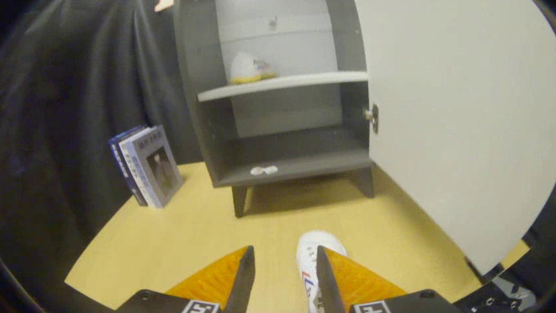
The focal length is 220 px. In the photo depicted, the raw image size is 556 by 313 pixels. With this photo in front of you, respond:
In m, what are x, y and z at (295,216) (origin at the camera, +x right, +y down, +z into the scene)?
(0.038, 0.155, 0.470)

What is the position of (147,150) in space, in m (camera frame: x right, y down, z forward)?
(-0.378, -0.023, 0.551)

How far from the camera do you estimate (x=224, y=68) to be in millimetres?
606

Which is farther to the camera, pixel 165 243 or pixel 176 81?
pixel 176 81

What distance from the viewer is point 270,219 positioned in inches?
18.69

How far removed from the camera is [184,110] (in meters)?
0.824

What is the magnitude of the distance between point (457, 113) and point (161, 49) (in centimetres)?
97.9

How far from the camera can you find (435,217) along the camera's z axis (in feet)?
0.754

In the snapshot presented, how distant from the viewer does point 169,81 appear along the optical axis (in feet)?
2.501

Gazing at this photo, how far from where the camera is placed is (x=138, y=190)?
1.874 feet

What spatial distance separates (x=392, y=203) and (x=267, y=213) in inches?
11.76

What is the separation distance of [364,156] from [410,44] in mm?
291

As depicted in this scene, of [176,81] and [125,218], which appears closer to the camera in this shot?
[125,218]

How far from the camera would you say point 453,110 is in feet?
0.589

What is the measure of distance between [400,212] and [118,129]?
3.277ft

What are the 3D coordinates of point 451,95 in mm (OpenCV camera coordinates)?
(191, -82, 177)

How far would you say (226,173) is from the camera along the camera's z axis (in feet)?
1.531

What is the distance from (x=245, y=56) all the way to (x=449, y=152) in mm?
411

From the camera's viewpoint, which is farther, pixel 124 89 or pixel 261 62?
pixel 124 89

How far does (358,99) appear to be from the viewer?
48.4 centimetres

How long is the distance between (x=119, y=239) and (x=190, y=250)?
0.270m
